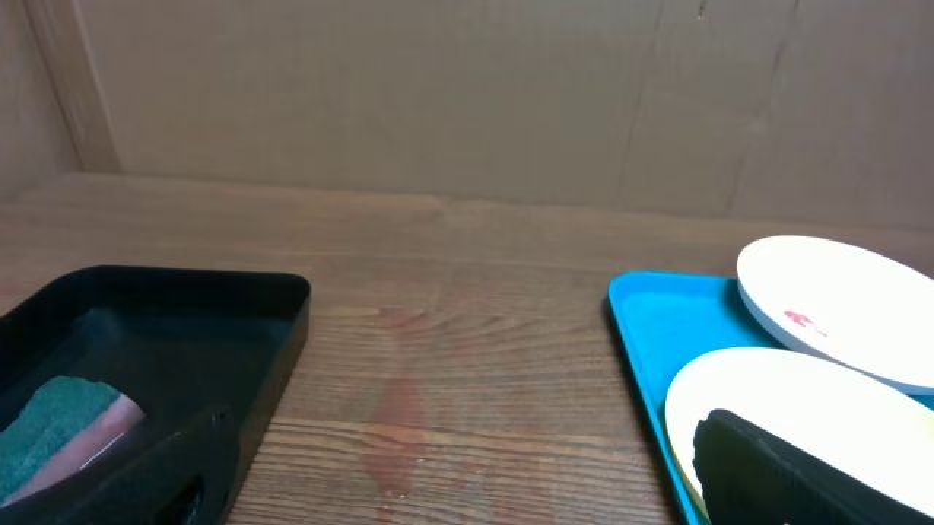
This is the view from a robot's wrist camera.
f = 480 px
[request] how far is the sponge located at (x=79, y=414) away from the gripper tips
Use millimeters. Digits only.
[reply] 271
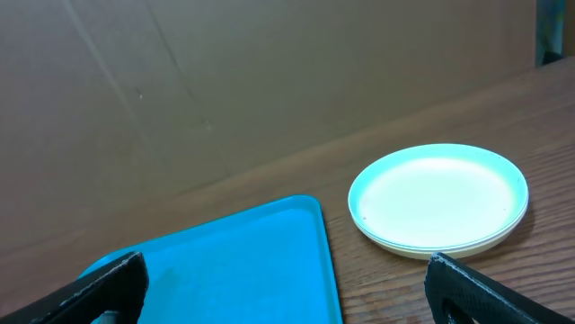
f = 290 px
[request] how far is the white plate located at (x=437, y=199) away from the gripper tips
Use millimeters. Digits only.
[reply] 315
